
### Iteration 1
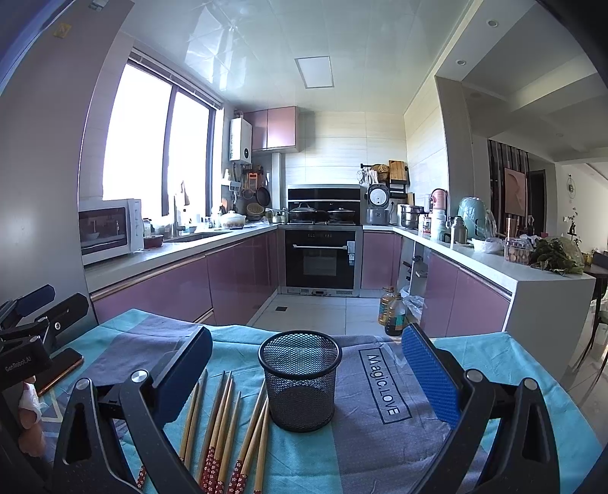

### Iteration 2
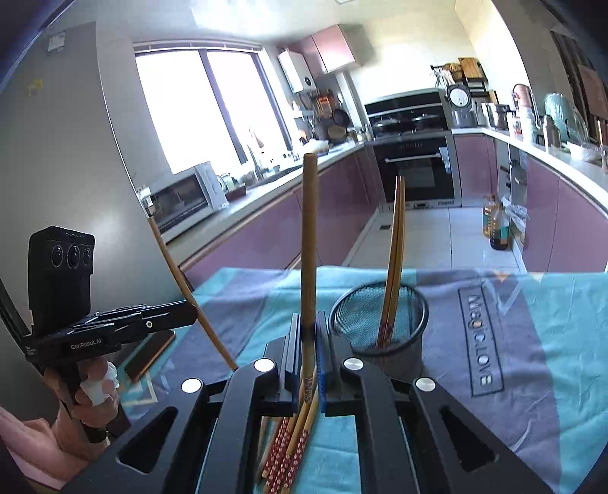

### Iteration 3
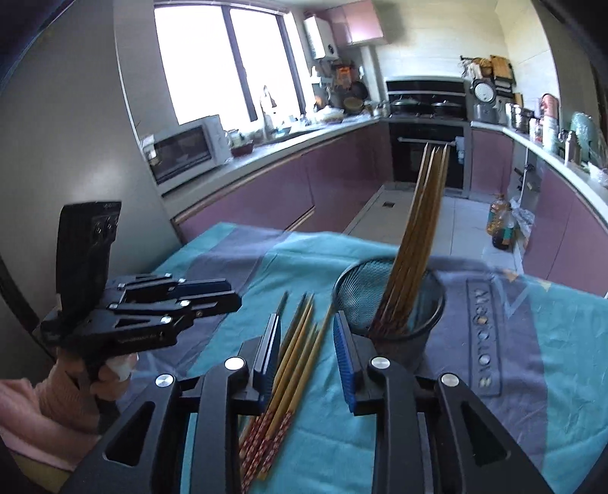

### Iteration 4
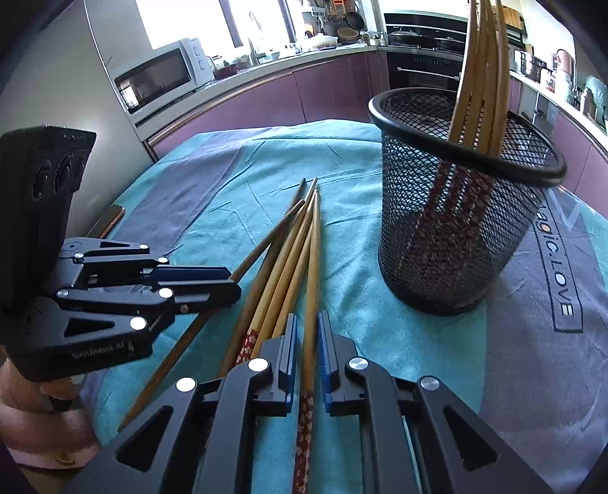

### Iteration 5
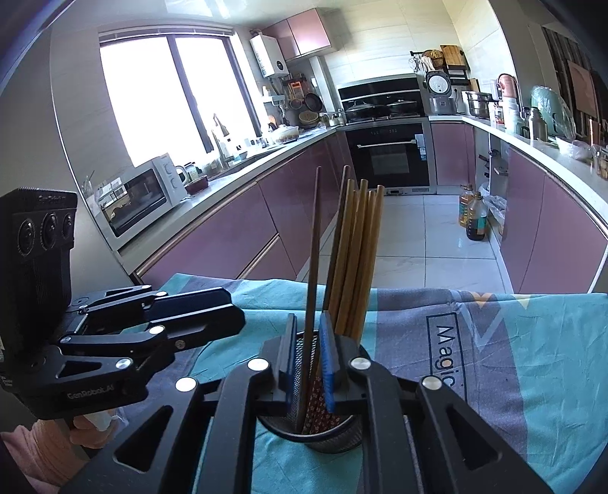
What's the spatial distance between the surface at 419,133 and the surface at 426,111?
~1.2 ft.
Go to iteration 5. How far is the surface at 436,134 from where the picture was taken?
~5.3 ft.
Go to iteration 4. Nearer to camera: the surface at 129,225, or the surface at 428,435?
The surface at 428,435.
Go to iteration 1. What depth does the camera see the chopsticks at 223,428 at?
~0.7 ft.
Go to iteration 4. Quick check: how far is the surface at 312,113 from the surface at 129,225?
~3.5 ft.
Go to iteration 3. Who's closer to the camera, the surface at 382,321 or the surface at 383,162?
The surface at 382,321.
